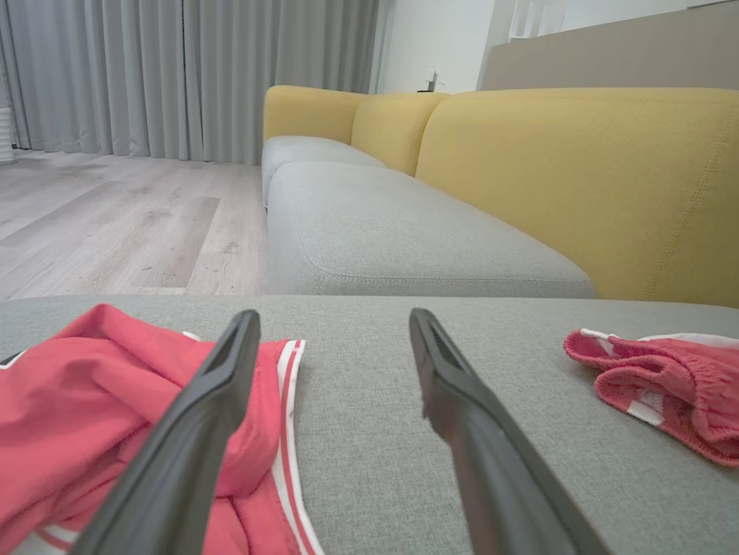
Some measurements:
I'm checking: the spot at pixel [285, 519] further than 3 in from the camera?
Yes.
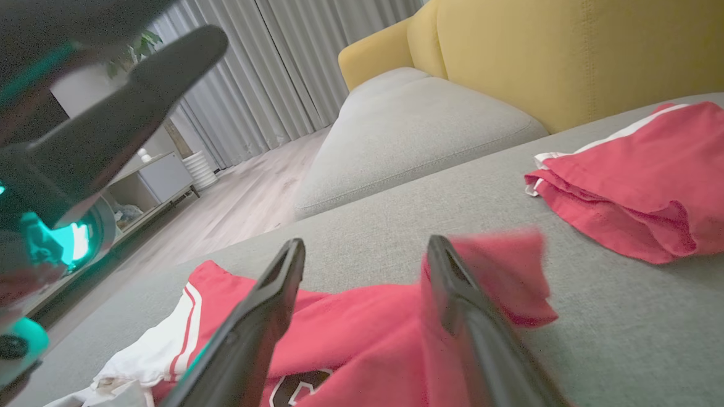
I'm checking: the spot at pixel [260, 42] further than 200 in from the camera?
No.
